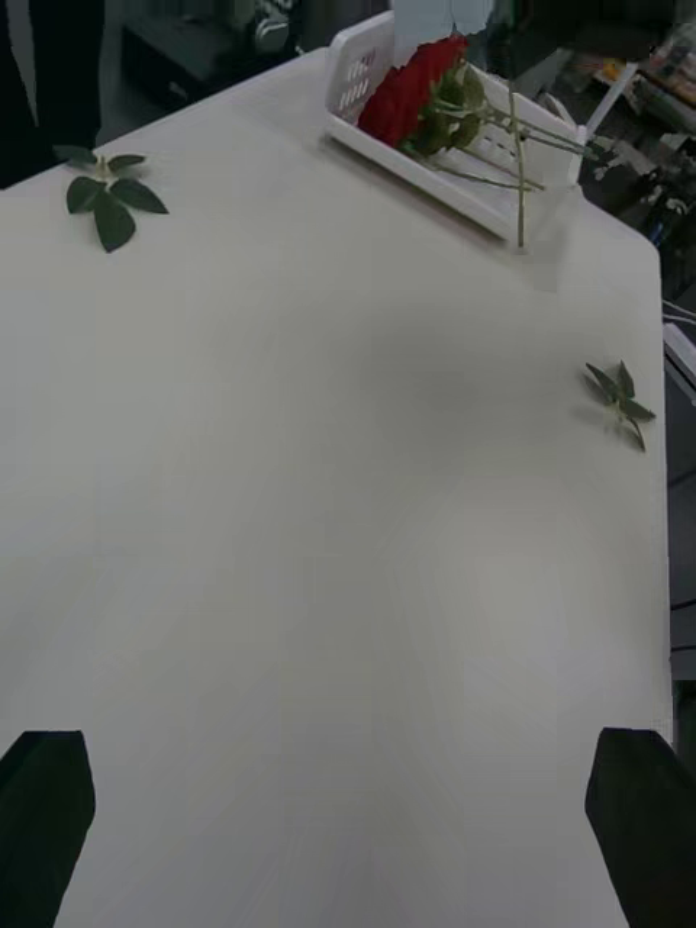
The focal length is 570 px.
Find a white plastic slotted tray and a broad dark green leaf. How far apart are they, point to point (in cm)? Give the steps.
White plastic slotted tray: at (355, 63), depth: about 80.6 cm
Broad dark green leaf: at (129, 192), depth: about 57.3 cm
Offset across the image: about 37.9 cm
Depth offset = 80.6 - 57.3 = 23.3 cm
Straight-line distance = sqrt(offset across the image^2 + depth offset^2) = sqrt(37.9^2 + 23.3^2) = 44.5 cm
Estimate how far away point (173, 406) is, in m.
0.450
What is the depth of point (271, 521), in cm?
42.4
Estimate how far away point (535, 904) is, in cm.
34.1
